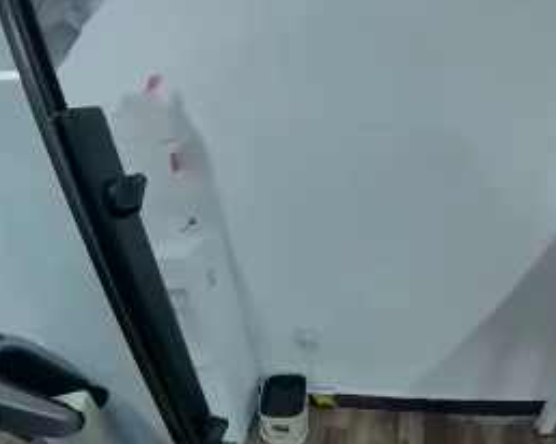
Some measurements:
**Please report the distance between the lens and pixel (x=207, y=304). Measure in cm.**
around 101.2 cm

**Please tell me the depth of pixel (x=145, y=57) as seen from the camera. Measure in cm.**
around 100.6 cm

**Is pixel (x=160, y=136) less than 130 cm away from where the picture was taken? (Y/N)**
Y

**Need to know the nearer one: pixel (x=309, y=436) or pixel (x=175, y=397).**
pixel (x=175, y=397)

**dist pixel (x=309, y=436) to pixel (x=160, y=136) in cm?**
around 123.6 cm

